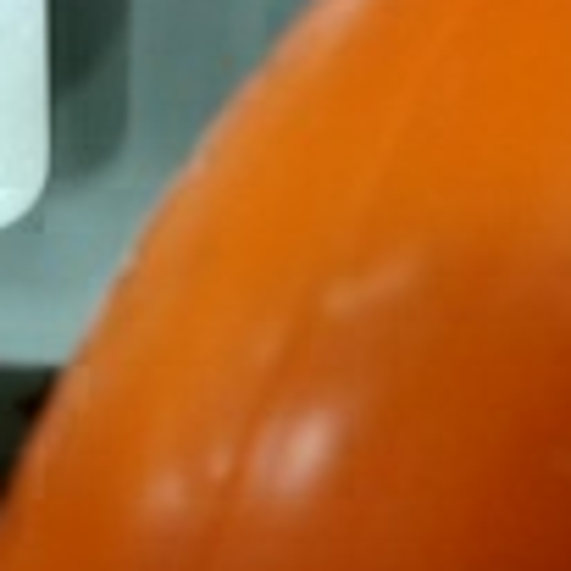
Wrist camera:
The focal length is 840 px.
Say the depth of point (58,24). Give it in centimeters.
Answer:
The estimated depth of point (58,24) from the camera is 18 centimeters.
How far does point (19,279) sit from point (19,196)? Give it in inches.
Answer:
Between point (19,196) and point (19,279), the distance is 2 inches.
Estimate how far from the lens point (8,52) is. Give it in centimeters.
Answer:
Measured from the camera, point (8,52) is 16 centimeters away.
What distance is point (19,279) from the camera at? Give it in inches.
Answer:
Relative to the camera, point (19,279) sits at a depth of 8 inches.
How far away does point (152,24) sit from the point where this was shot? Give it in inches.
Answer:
Point (152,24) is at a depth of 7 inches.
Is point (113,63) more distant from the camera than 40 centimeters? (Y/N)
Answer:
N
